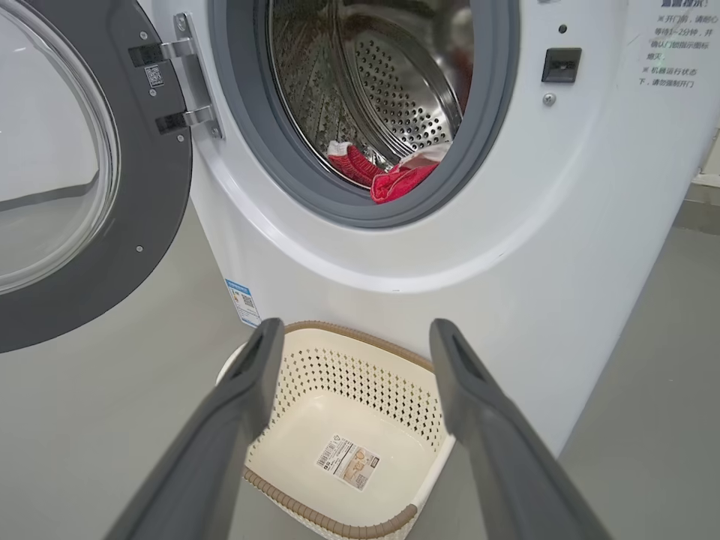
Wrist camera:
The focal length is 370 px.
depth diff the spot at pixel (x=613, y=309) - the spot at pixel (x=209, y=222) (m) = -0.291
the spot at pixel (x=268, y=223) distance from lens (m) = 0.556
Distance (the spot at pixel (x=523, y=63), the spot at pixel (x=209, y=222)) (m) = 0.505
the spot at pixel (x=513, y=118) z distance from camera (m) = 0.316
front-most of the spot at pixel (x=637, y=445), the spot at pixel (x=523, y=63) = spot at pixel (x=523, y=63)
